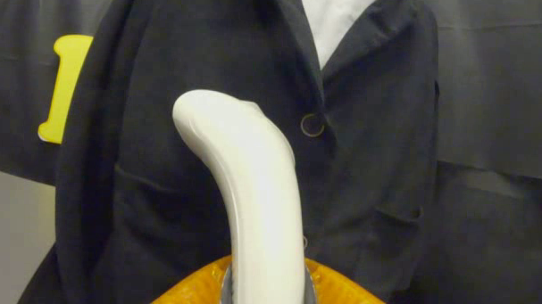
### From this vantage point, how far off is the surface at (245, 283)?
~10.2 cm

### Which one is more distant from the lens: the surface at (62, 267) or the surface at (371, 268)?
The surface at (371, 268)

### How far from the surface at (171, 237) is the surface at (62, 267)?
~13.7 cm

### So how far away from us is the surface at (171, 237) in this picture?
~23.2 cm

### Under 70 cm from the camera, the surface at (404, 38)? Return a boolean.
True

